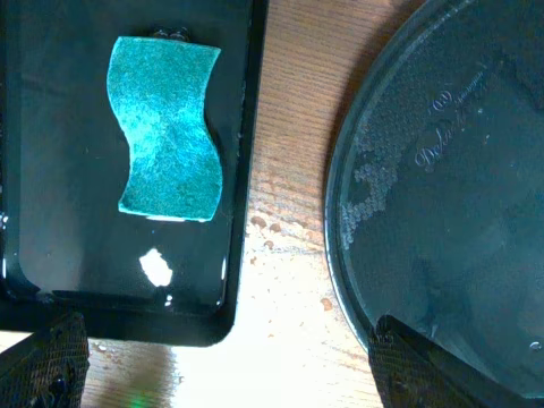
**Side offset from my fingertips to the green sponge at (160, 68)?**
That's 4.3 centimeters to the left.

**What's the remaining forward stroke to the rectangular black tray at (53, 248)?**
The rectangular black tray at (53, 248): 16.4 centimeters.

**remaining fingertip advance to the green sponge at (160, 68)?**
Estimated 17.2 centimeters.

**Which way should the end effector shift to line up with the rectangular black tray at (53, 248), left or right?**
Left, that's it.

